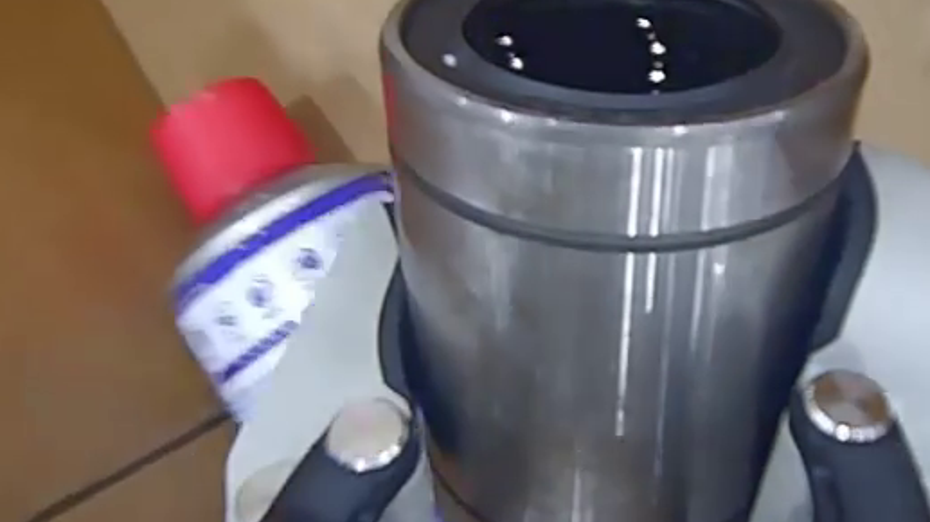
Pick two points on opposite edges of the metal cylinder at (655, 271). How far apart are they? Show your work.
Actual size ≈ 5.1 cm
Edges: (402, 271), (849, 271)
Size in pixels = 849 - 402 = 447 px
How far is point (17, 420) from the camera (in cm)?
16.5
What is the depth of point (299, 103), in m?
0.25
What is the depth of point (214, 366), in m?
0.19
